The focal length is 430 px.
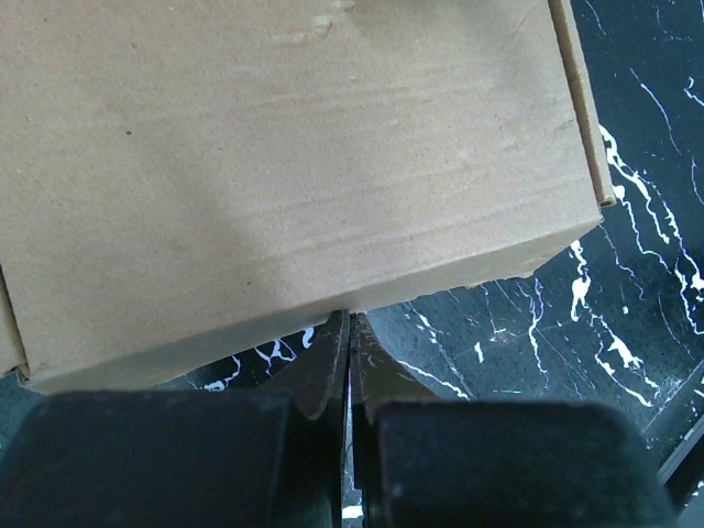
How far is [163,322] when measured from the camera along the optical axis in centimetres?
10.4

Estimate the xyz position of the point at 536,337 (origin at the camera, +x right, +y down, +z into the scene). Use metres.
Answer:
(0.083, 0.032, 0.195)

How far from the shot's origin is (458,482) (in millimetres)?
30

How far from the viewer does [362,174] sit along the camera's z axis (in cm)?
12.2

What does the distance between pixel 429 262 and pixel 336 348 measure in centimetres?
3.9

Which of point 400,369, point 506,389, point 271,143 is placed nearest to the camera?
point 400,369

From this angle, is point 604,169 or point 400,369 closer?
point 400,369

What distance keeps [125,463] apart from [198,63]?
4.21 inches

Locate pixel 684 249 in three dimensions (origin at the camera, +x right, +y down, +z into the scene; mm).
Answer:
(178, -10, 227)

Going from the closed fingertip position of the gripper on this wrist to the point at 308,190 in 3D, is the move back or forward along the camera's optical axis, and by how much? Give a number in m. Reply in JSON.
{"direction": "back", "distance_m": 0.032}

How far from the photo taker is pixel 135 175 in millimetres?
105

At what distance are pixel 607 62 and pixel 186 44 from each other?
21.3 cm

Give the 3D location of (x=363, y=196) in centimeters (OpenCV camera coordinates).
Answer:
(0.3, -2.0, 12.1)

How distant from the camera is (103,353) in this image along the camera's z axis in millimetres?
99

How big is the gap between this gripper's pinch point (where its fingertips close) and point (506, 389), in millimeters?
87

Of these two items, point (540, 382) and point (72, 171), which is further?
point (540, 382)

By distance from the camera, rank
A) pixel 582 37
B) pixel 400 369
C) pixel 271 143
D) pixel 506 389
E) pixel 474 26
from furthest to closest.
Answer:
1. pixel 582 37
2. pixel 506 389
3. pixel 474 26
4. pixel 271 143
5. pixel 400 369

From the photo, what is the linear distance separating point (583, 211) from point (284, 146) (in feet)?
0.332

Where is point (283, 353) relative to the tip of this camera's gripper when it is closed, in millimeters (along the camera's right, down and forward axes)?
(-24, 13, 11)

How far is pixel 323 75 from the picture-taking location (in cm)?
11.9

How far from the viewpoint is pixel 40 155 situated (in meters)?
0.099

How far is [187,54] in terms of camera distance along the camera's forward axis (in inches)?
4.31

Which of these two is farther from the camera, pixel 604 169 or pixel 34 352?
pixel 604 169

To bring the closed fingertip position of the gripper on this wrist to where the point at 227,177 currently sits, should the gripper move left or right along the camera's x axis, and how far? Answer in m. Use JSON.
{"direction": "left", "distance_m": 0.031}

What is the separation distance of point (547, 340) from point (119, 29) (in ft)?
0.644

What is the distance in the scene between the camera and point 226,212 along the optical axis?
4.35 inches

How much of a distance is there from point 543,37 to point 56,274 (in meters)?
0.162
